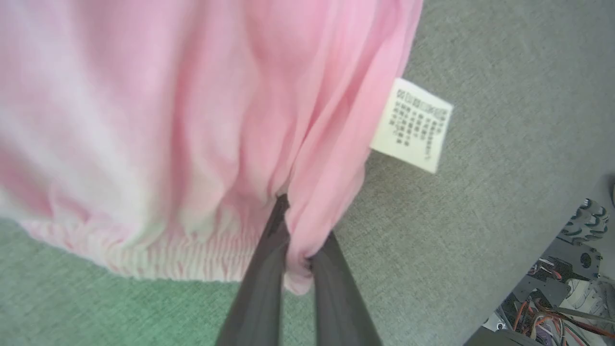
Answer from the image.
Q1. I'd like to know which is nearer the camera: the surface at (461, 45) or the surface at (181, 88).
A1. The surface at (181, 88)

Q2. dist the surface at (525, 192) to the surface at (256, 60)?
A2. 148 millimetres

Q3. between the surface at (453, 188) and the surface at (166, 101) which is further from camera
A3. The surface at (453, 188)

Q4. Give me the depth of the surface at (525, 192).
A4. 121 millimetres

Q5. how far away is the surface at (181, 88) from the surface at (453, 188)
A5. 122 millimetres

